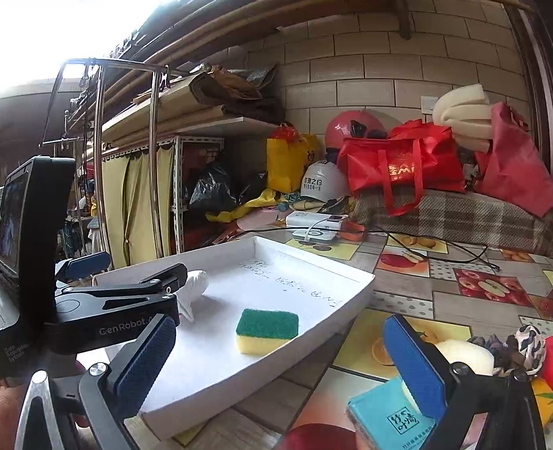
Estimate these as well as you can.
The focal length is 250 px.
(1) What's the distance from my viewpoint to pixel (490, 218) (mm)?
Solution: 522 mm
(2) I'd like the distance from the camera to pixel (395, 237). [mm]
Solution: 571 mm
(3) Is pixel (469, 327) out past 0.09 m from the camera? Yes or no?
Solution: yes
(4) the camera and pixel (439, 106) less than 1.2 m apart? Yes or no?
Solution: yes
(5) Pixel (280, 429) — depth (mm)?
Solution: 136 mm
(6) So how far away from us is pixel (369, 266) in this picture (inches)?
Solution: 17 in
